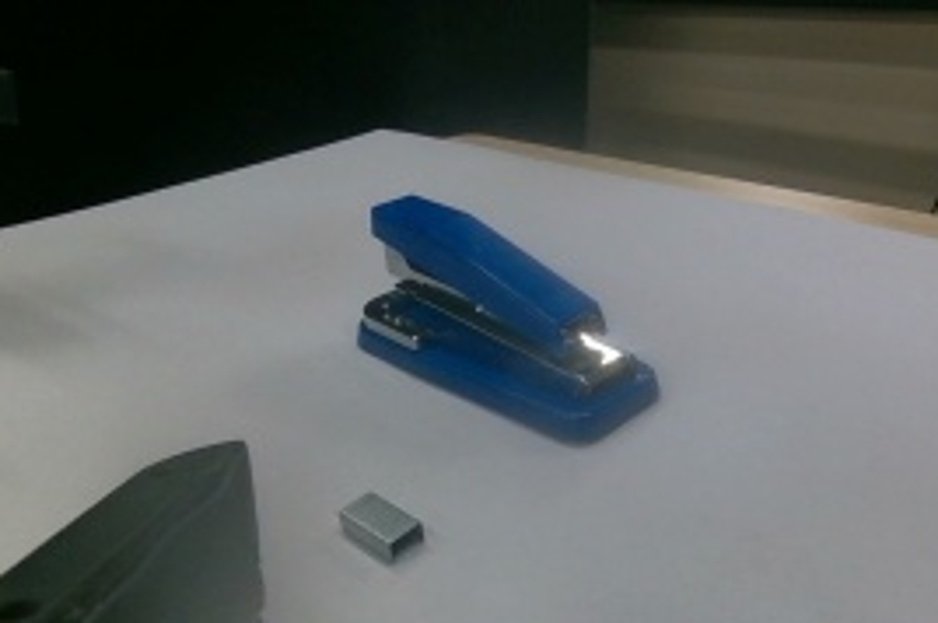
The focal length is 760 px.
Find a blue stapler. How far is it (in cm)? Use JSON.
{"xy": [484, 323], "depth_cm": 29.2}
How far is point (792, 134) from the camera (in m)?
1.46
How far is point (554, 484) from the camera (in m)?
0.24
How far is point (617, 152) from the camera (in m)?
1.71
